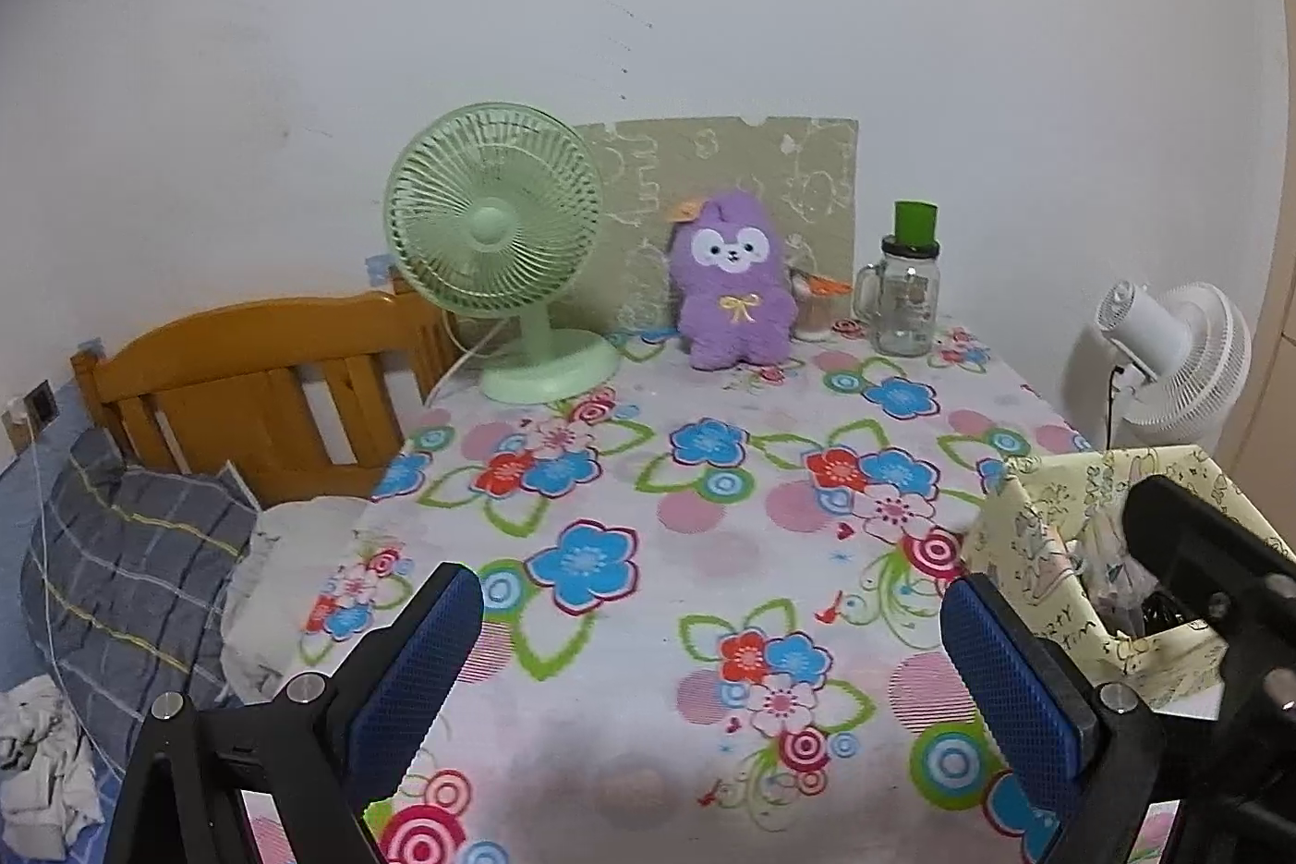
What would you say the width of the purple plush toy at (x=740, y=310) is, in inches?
5.0 inches.
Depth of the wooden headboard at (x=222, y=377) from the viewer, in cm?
68.8 centimetres.
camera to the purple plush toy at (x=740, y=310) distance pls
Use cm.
64.0 centimetres.
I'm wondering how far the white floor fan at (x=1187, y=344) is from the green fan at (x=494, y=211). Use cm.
95.8 centimetres.
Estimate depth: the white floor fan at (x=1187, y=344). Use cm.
64.7 centimetres.
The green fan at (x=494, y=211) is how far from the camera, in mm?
461 millimetres.
